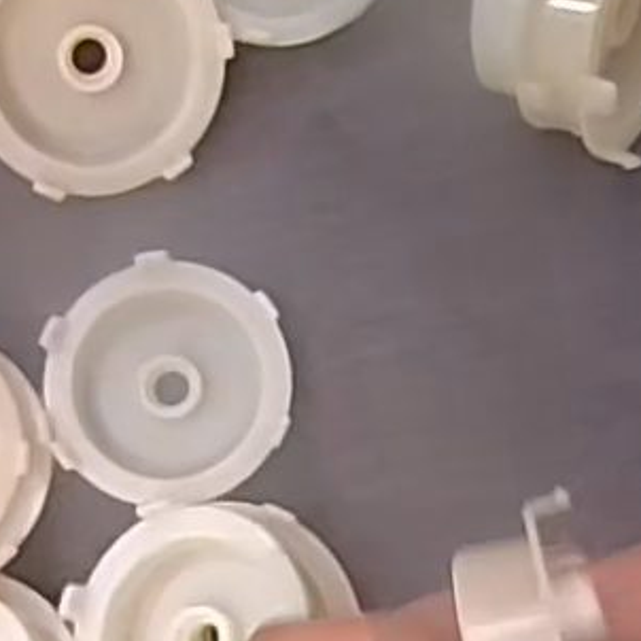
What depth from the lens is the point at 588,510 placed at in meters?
0.287

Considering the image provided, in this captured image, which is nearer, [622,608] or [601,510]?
[622,608]

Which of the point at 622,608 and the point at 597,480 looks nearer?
the point at 622,608

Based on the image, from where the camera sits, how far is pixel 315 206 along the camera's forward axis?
29.6 cm

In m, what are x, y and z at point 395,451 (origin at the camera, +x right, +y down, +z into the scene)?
(0.017, 0.030, 0.287)

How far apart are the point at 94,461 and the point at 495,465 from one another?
0.300 ft

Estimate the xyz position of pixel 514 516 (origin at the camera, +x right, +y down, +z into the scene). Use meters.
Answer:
(0.044, 0.045, 0.285)

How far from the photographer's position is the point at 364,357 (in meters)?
0.290

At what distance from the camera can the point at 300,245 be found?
0.294 metres

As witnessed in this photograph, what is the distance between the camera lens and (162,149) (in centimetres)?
28.6

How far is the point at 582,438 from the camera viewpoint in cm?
29.0

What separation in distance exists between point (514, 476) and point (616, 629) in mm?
111

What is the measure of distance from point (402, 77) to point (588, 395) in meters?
0.087

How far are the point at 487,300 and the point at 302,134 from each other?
58 mm

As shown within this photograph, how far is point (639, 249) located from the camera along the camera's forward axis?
0.971 ft

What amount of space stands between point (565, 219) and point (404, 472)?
0.069 m

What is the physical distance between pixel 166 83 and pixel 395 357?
0.082m

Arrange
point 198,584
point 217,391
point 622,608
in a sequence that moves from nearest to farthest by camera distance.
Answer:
point 622,608
point 198,584
point 217,391

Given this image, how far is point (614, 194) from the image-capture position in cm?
29.8

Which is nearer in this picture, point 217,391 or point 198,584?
point 198,584

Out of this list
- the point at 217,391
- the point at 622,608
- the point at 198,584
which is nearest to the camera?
the point at 622,608

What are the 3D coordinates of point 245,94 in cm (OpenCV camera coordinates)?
(-1.8, -5.3, 30.0)

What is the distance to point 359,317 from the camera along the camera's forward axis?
0.292m
